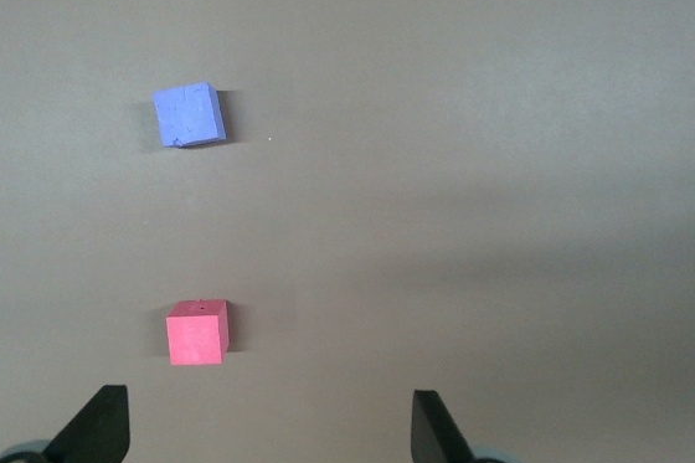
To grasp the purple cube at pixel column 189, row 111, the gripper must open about 0.066 m.
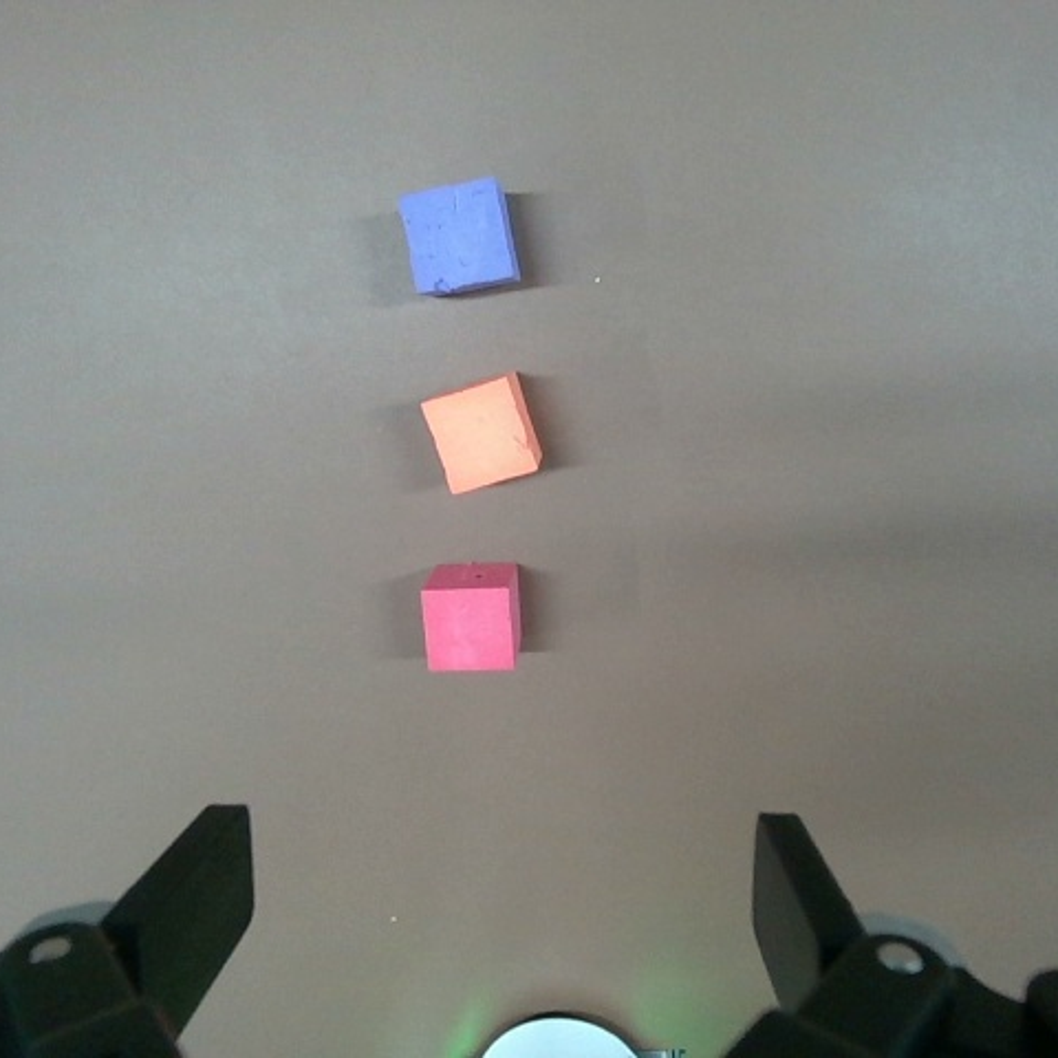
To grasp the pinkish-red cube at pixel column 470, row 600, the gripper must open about 0.064 m.
